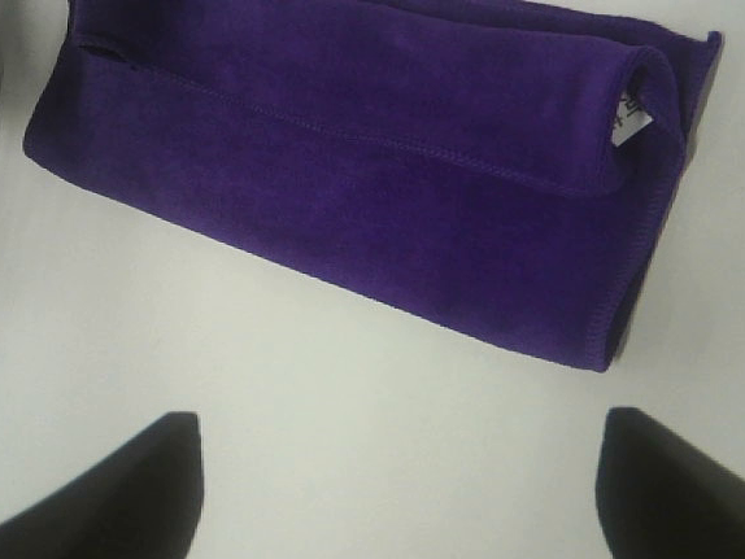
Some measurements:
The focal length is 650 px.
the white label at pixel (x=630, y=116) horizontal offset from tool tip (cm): 8.7 to the right
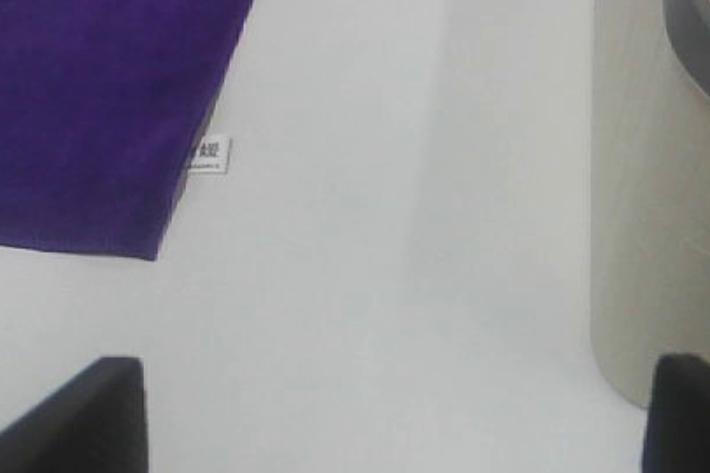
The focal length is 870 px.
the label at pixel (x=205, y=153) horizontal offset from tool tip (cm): 9.6 to the left
